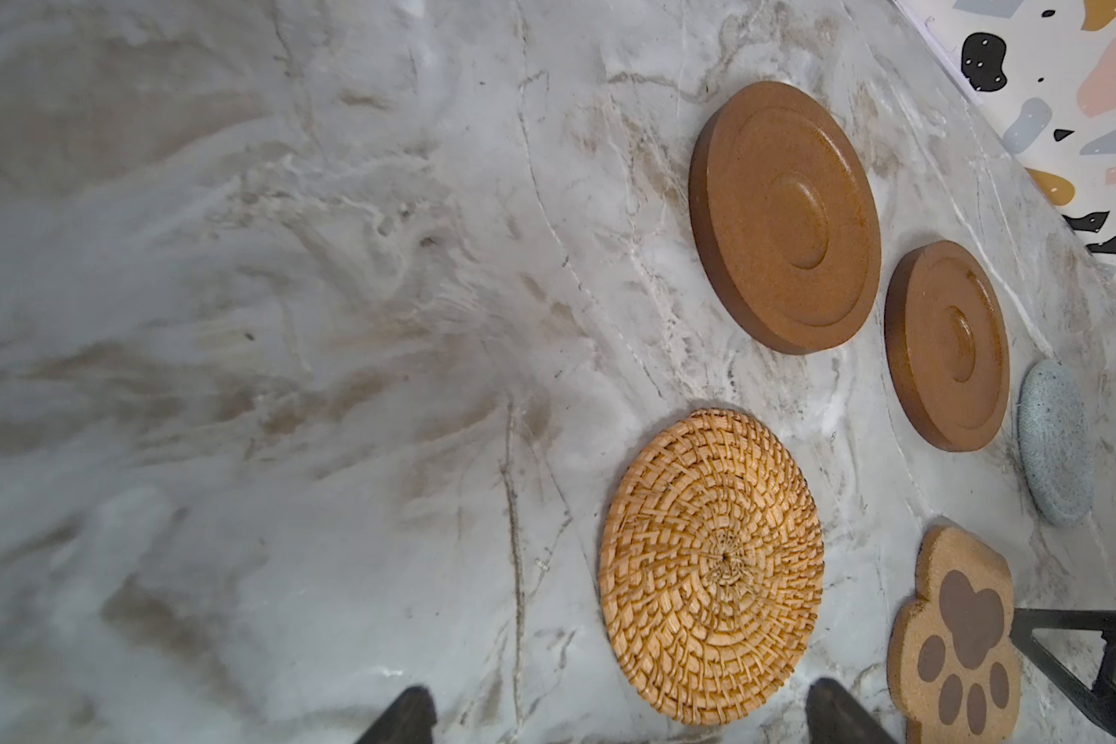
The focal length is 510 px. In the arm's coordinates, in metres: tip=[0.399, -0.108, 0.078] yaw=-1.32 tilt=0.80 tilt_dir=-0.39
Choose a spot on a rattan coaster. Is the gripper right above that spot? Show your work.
Rattan coaster: at (710, 577)
Going straight down, the gripper lands at: (503, 633)
Gap right in the image: about 0.075 m
Gap up in the image: about 0.011 m
Image right, in the arm's axes = (cos(yaw), sin(yaw)) = (cos(-1.32), sin(-1.32)) = (0.248, -0.969)
Image up, in the arm's axes = (-sin(yaw), cos(yaw)) = (0.969, 0.248)
Move = gap right * image right + gap up * image up = 0.075 * (0.248, -0.969) + 0.011 * (0.969, 0.248) = (0.029, -0.070) m
New position = tip + move = (0.399, -0.108) + (0.029, -0.070) = (0.428, -0.178) m
Distance to move = sqrt(0.029^2 + (-0.070)^2) = 0.076 m
Lined up (within 0.02 m)? 0.076 >= 0.02, so no
